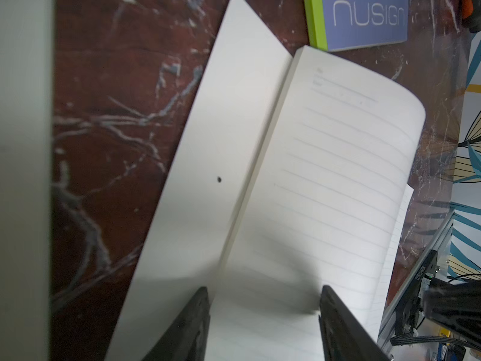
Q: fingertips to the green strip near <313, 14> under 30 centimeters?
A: Yes.
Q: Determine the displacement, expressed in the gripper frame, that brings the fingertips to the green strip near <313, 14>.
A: 2.8 centimeters right / 11.5 centimeters up / 7.9 centimeters forward.
